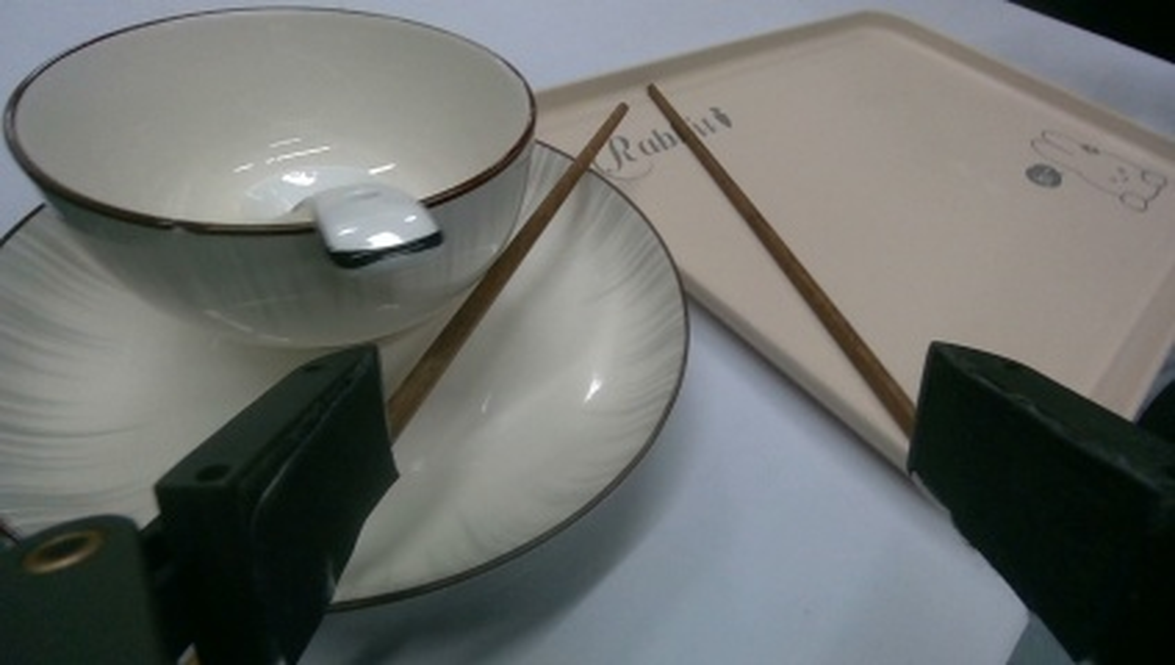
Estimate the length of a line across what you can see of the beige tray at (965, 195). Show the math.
True size ≈ 28.3 cm
Edge pixels: (563, 87), (1160, 360)
Size in the image = √((1160 - 563)² + (360 - 87)²) = 656 px
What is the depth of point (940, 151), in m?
0.343
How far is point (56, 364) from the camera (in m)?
0.152
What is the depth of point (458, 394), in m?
0.178
